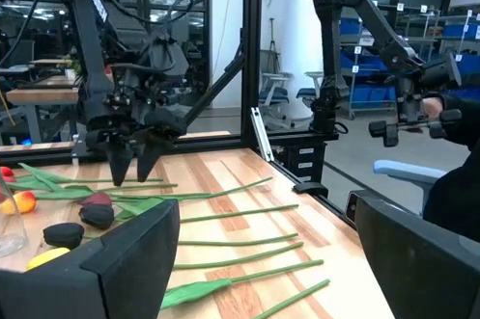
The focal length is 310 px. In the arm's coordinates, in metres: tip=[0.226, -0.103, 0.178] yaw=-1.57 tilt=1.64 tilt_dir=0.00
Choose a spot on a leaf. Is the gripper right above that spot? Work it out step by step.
Leaf: pixel (187, 293)
Going straight down, the gripper lands: below the image
Error right in the image ≈ -0.065 m
Error up in the image ≈ 0.189 m
Image right, in the arm's axes = (cos(yaw), sin(yaw)) = (cos(-1.57), sin(-1.57)) = (0.001, -1.000)
Image up, in the arm's axes = (-sin(yaw), cos(yaw)) = (1.000, 0.001)
Move = error right * image right + error up * image up = -0.065 * (0.001, -1.000) + 0.189 * (1.000, 0.001) = (0.189, 0.065) m
Goal = tip + move = (0.226, -0.103) + (0.189, 0.065) = (0.415, -0.038) m
Distance to move = sqrt(0.189^2 + 0.065^2) = 0.200 m
Lined up (within 0.02 m)? 0.200 >= 0.02, so no
